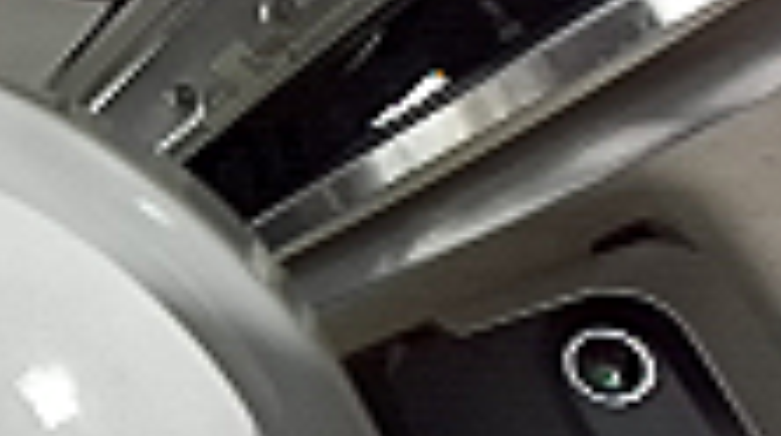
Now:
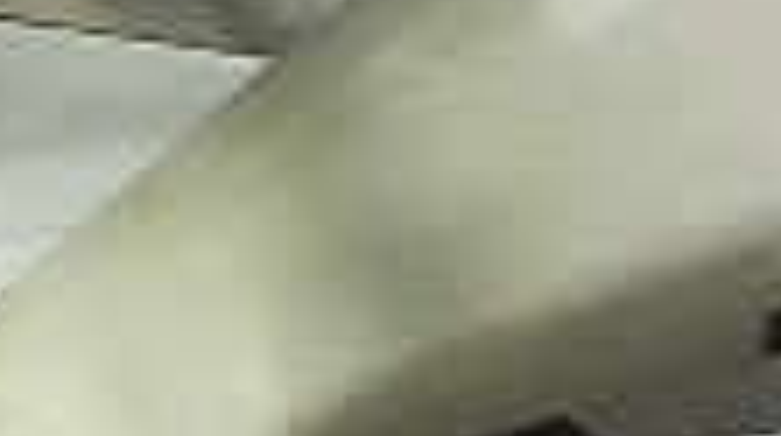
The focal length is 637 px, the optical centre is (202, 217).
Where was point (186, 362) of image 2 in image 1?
hidden
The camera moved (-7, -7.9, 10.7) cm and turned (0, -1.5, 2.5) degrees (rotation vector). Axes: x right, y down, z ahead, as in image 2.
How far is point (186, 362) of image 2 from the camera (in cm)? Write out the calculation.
Same point in image 1: hidden, so can't triangulate
Depth ≈ 109.6 cm
